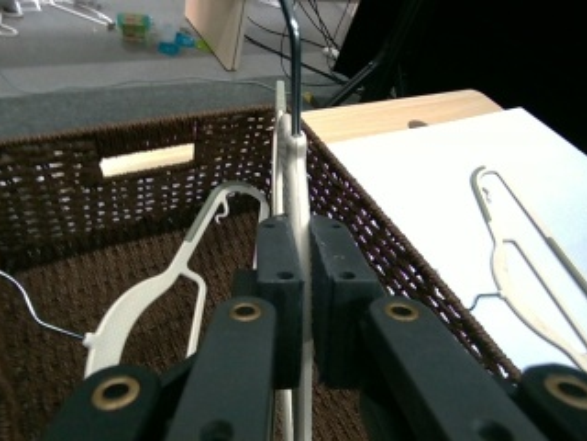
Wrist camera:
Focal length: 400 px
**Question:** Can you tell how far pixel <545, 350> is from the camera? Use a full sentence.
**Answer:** Pixel <545, 350> sits 41 cm from the camera.

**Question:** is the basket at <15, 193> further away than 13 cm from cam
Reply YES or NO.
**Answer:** YES

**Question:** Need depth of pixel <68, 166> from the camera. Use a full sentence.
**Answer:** Pixel <68, 166> lies at roughly 28 cm from the camera.

